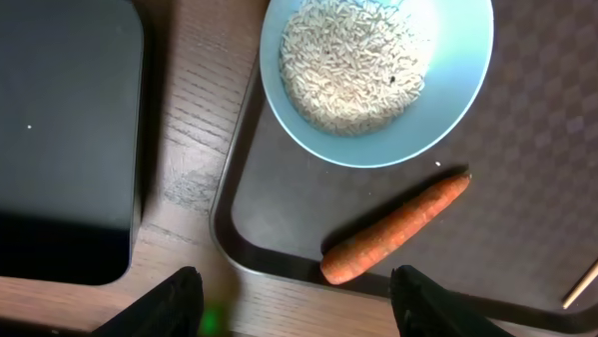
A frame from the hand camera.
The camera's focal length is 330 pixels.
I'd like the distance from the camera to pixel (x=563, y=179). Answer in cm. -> Somewhere near 26.4 cm.
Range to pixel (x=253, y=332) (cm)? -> 30.3 cm, roughly.
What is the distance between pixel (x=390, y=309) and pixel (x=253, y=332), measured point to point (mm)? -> approx 132 mm
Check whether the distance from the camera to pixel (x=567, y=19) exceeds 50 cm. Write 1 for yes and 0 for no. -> 0
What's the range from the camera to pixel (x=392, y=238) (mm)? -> It's roughly 240 mm from the lens.
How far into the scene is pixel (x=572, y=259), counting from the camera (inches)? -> It's roughly 11.8 in from the lens.
